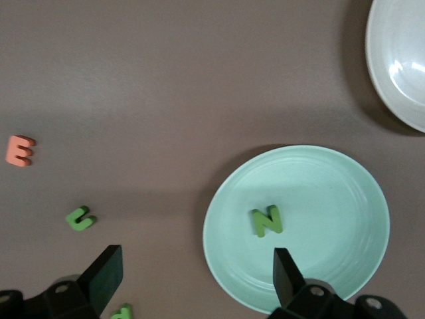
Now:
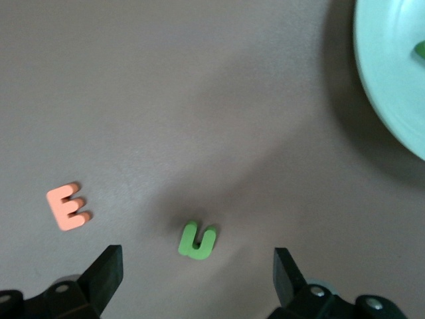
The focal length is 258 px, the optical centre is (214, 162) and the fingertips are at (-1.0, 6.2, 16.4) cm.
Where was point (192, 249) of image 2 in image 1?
[73, 221]
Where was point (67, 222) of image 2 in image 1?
[12, 159]
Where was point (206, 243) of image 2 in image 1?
[83, 223]
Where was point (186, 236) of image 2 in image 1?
[75, 213]
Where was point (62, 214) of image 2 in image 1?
[12, 153]
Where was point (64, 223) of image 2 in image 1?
[10, 158]
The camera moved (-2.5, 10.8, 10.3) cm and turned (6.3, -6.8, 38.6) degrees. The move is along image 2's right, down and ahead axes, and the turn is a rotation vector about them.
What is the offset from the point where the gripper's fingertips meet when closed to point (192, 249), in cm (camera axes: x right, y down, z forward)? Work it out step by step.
In image 1: (73, 221)
Lens distortion: small
Without the rotation = (73, 221) rotated by (-6.3, 6.8, -38.6) degrees = (178, 313)
Shift in y = 313 - 249 = 64 px
Pixels from centre = 313 - 162 = 151 px
Depth = (focal length * move down - pixels from centre * move ahead) / shift = (258 * 10.8 - 151 * 10.3) / 64 = (2786.4 - 1555.3) / 64 = 1231.1 / 64 = 19.2 cm
Right of the camera = (x - centre x) * depth / focal length = (192 - 214) * 19.2 / 258 = -1.6 cm
Down from the camera = (y - centre y) * depth / focal length = (249 - 162) * 19.2 / 258 = 6.5 cm
From the fingertips = (right, down, depth) - fingertips = (-1.6, 6.5, 19.2) - (-1.0, 6.2, 16.4) = (-0.6, 0.3, 2.8) cm
Would the fingertips close on that exact spot? no
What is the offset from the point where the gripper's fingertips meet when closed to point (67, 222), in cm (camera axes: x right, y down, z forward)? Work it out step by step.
In image 1: (12, 159)
Lens distortion: small
Without the rotation = (12, 159) rotated by (-6.3, 6.8, -38.6) degrees = (98, 296)
Shift in y = 296 - 222 = 74 px
Pixels from centre = 296 - 162 = 134 px
Depth = (focal length * move down - pixels from centre * move ahead) / shift = (258 * 10.8 - 134 * 10.3) / 74 = (2786.4 - 1380.2) / 74 = 1406.2 / 74 = 19.0 cm
Right of the camera = (x - centre x) * depth / focal length = (67 - 214) * 19.0 / 258 = -10.8 cm
Down from the camera = (y - centre y) * depth / focal length = (222 - 162) * 19.0 / 258 = 4.4 cm
From the fingertips = (right, down, depth) - fingertips = (-10.8, 4.4, 19.0) - (-1.0, 6.2, 16.4) = (-9.8, -1.8, 2.6) cm
Would the fingertips close on that exact spot? no
